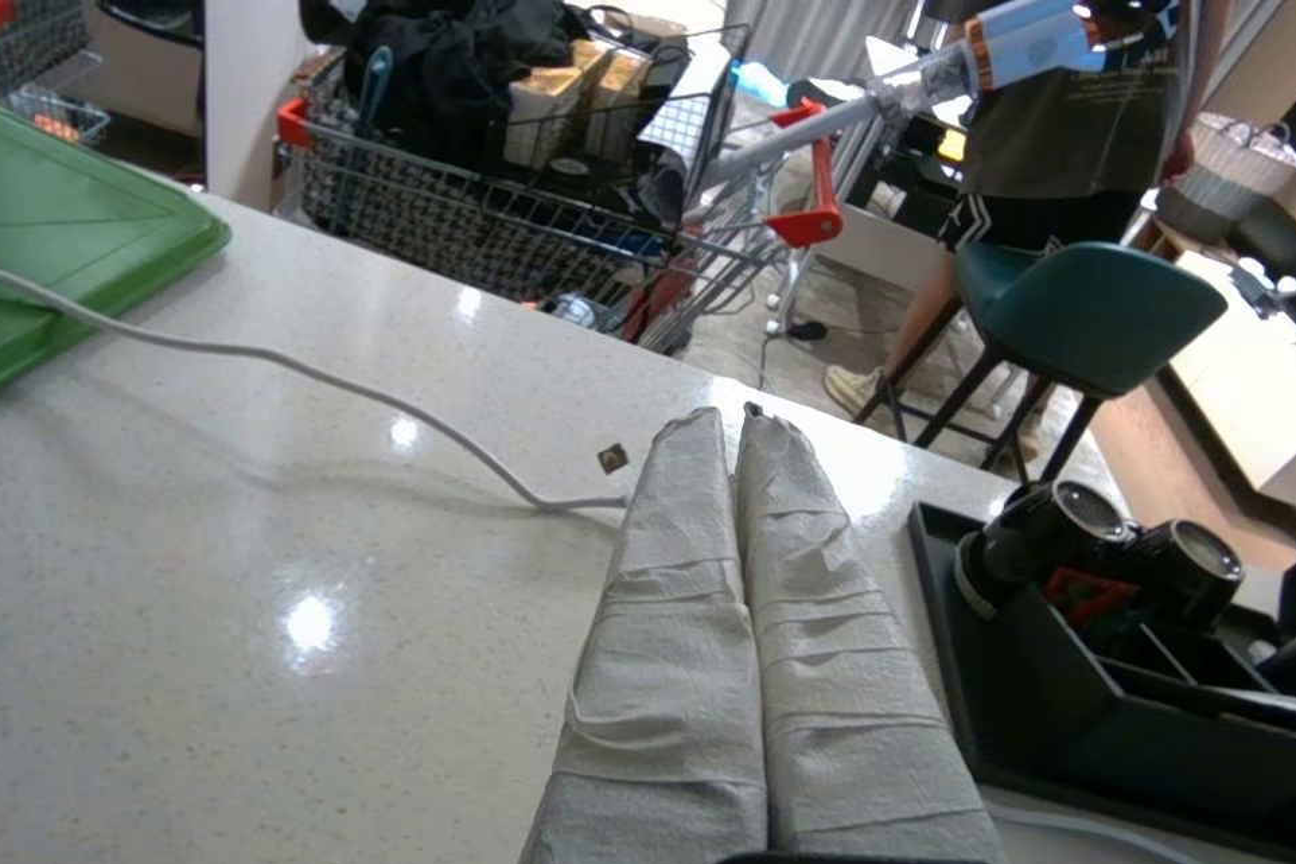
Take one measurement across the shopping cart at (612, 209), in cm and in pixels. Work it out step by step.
Physical span ~ 72.0 cm
Endpoints: (291, 190), (839, 223)
Apparent span = sqrt((839 - 291)**2 + (223 - 190)**2) = 549 px
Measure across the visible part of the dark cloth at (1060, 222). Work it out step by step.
Physical span ~ 39.6 cm
Endpoints: (943, 225), (1129, 221)
Apparent span = sqrt((1129 - 943)**2 + (225 - 221)**2) = 186 px
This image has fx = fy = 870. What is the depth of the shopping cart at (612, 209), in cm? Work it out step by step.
Depth = focal length * physical span / apparent span = 870 * 72.0 / 549 = 114.1 cm
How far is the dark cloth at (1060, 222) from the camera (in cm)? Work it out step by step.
Depth = focal length * physical span / apparent span = 870 * 39.6 / 186 = 185.2 cm
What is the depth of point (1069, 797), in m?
0.53
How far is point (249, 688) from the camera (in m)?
0.41
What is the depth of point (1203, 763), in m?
0.53
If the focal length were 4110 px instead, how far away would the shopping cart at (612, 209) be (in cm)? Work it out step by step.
Depth = focal length * physical span / apparent span = 4110 * 72.0 / 549 = 539.0 cm
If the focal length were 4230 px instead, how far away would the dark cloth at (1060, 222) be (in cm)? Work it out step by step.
Depth = focal length * physical span / apparent span = 4230 * 39.6 / 186 = 900.6 cm
